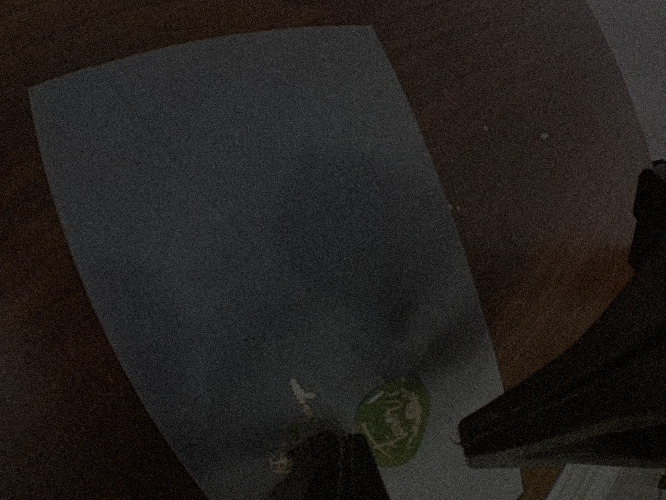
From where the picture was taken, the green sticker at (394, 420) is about 4 in away.
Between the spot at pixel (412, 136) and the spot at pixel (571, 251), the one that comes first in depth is the spot at pixel (412, 136).
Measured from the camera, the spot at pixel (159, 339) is 3 in away.
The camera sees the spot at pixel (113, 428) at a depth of 3 in.
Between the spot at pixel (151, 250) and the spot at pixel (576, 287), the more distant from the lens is the spot at pixel (576, 287).
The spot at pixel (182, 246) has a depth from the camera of 3 in.
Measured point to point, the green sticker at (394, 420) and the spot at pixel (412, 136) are 4 in apart.
